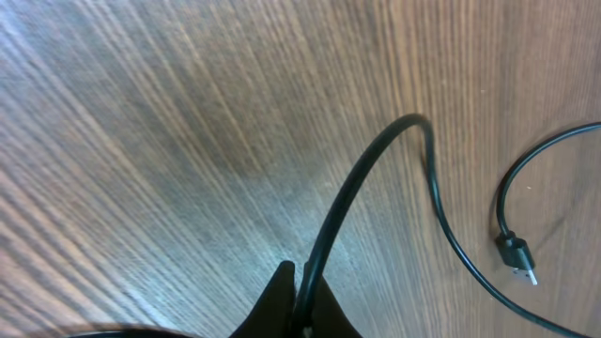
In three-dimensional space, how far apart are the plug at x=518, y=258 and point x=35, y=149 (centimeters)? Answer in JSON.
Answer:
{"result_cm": 23.0}
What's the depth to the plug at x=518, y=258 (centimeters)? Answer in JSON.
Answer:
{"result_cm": 17.6}
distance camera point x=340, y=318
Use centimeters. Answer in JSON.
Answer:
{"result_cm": 6.1}
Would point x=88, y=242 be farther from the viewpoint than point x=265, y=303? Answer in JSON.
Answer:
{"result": true}
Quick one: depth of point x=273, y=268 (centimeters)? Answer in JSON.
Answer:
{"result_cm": 13.4}
